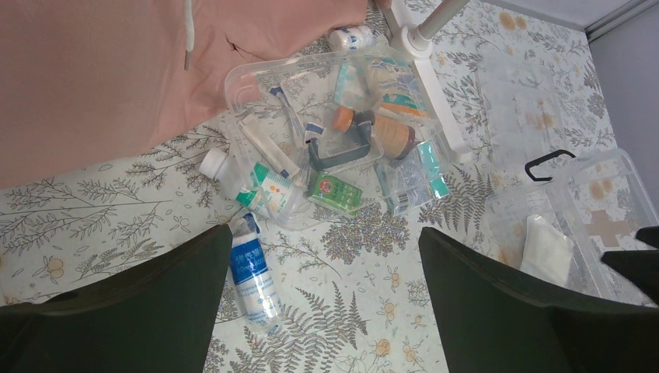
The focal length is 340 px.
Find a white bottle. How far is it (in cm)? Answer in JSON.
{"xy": [221, 167], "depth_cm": 32.3}
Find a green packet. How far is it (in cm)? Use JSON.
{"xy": [335, 194], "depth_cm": 37.7}
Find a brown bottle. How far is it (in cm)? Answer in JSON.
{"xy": [394, 134], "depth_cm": 39.9}
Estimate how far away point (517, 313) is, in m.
0.073
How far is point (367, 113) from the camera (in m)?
0.395
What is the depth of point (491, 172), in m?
0.511
